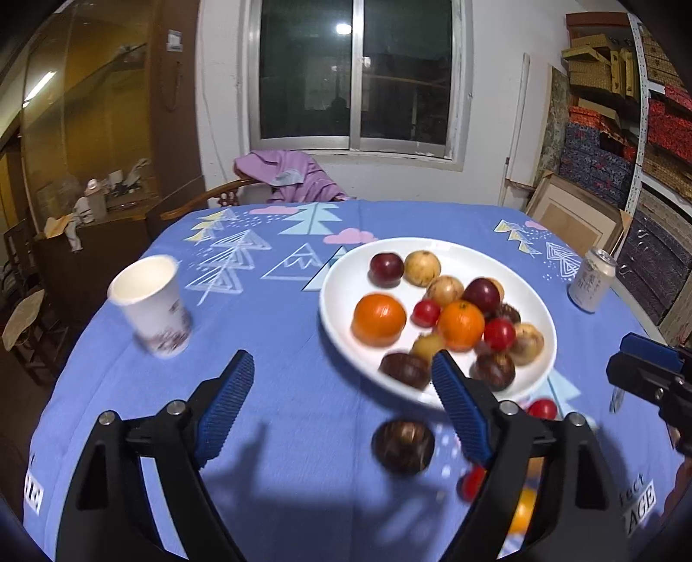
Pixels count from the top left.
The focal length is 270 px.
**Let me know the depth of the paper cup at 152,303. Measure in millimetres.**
about 180 mm

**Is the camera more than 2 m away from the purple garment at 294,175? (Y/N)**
N

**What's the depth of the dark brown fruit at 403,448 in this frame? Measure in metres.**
about 0.149 m

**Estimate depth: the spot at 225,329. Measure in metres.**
about 0.260 m

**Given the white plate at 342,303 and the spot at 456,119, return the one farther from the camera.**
the spot at 456,119

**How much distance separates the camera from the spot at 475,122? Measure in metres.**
about 1.080 m

